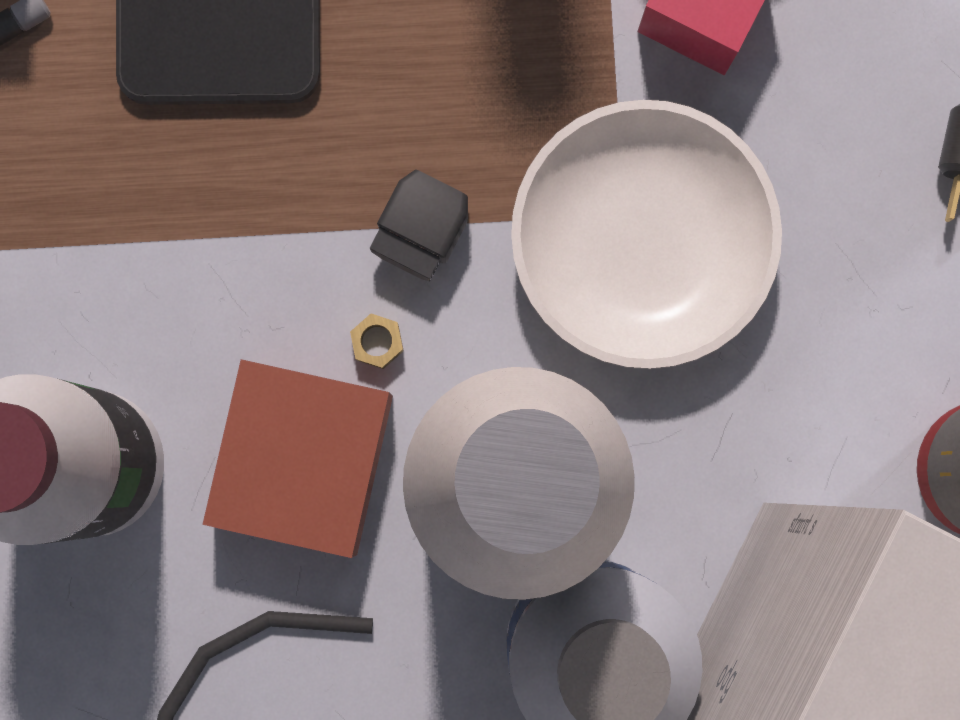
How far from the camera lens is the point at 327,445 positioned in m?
0.58

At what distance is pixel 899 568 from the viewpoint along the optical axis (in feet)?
1.30

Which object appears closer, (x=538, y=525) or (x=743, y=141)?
(x=538, y=525)

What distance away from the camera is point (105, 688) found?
1.959 ft

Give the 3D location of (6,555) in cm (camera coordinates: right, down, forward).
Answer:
(-15.8, 6.5, 60.0)

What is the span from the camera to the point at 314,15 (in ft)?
1.99

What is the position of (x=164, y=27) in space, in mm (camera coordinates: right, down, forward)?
(-106, -112, 604)

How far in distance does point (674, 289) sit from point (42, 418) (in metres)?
0.22

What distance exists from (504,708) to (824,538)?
0.17 meters

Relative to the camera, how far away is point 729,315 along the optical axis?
591 mm

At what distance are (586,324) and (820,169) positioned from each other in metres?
0.10

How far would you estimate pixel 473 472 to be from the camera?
1.218ft

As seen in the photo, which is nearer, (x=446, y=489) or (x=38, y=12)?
(x=446, y=489)

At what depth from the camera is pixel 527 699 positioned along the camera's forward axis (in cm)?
51.1

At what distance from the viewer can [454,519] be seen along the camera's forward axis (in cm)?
43.1

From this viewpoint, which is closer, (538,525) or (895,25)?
(538,525)
